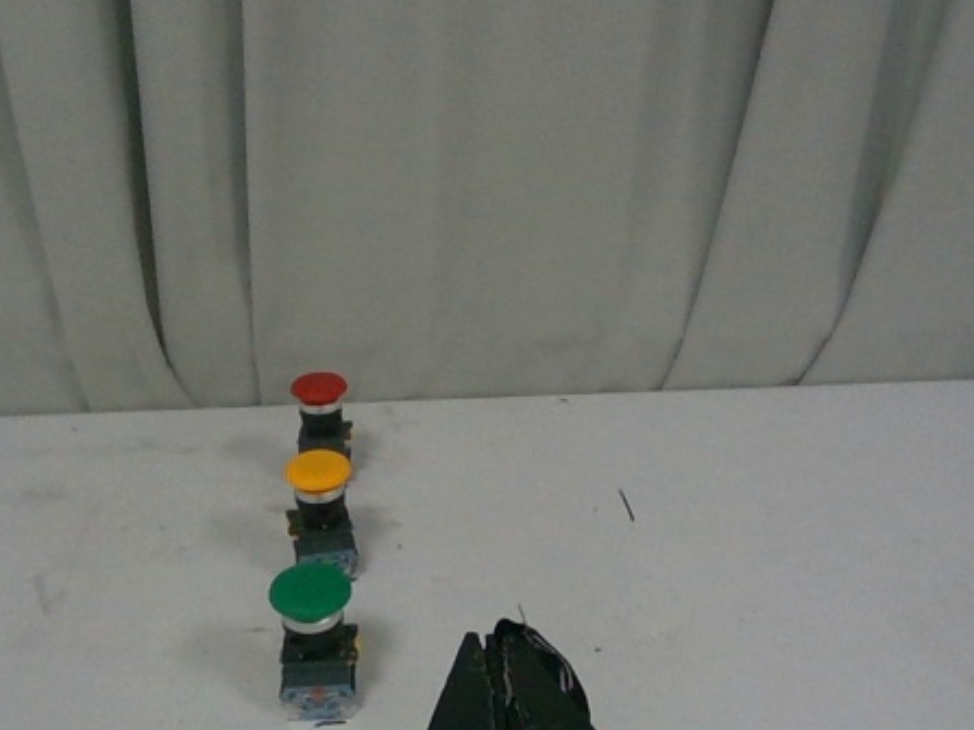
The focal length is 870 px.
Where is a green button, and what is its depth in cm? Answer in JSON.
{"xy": [306, 591], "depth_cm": 40.3}
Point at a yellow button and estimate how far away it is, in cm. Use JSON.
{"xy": [314, 471], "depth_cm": 49.4}
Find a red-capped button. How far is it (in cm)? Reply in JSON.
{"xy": [314, 388], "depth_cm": 58.7}
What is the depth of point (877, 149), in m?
0.613
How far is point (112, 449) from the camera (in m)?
0.671
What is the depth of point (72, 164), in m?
0.576
